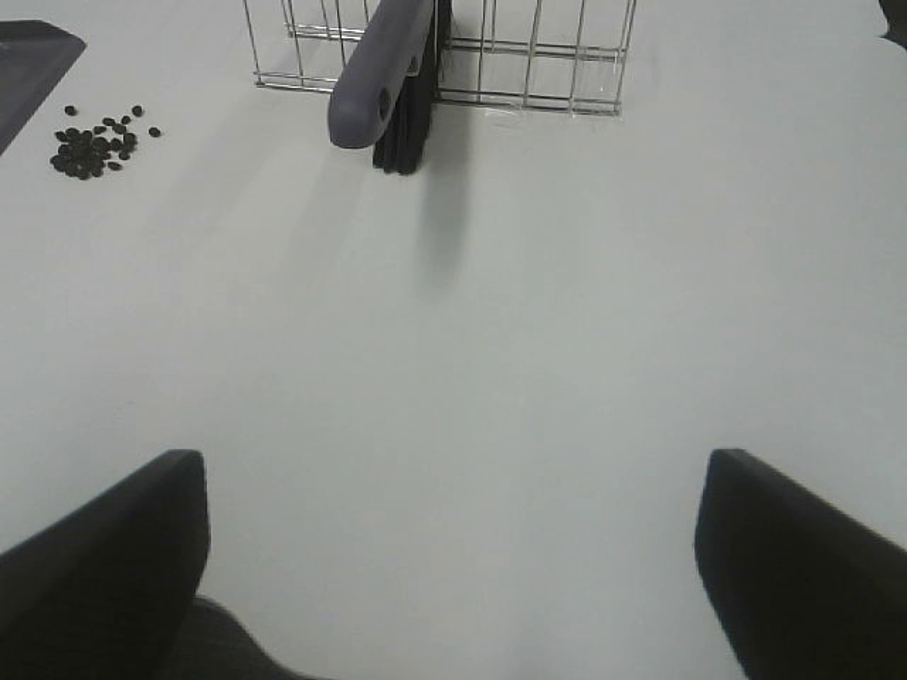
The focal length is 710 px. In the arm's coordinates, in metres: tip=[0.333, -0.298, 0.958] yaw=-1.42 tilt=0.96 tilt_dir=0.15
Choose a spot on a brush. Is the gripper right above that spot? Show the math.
Brush: pixel (386, 78)
Where the gripper would land: below the picture
Error right in the picture ~ -0.030 m
Error up in the picture ~ 0.268 m
Picture right, in the arm's axes = (cos(yaw), sin(yaw)) = (cos(-1.42), sin(-1.42)) = (0.150, -0.989)
Picture up, in the arm's axes = (-sin(yaw), cos(yaw)) = (0.989, 0.150)
Move = error right * picture right + error up * picture up = -0.030 * (0.150, -0.989) + 0.268 * (0.989, 0.150) = (0.261, 0.070) m
New position = tip + move = (0.333, -0.298) + (0.261, 0.070) = (0.594, -0.228) m
Length of the move = sqrt(0.261**2 + 0.070**2) = 0.270 m
Lined up (within 0.02 m)? 0.270 >= 0.02, so no
